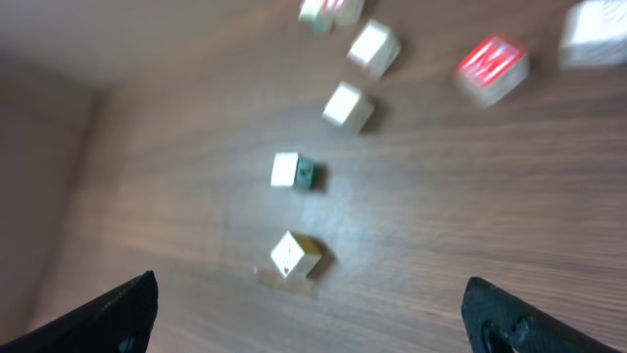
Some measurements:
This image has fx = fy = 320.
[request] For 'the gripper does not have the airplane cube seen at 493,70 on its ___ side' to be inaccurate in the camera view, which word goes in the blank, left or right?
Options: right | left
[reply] right
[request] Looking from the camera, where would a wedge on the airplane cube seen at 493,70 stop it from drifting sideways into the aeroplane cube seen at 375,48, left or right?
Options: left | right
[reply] left
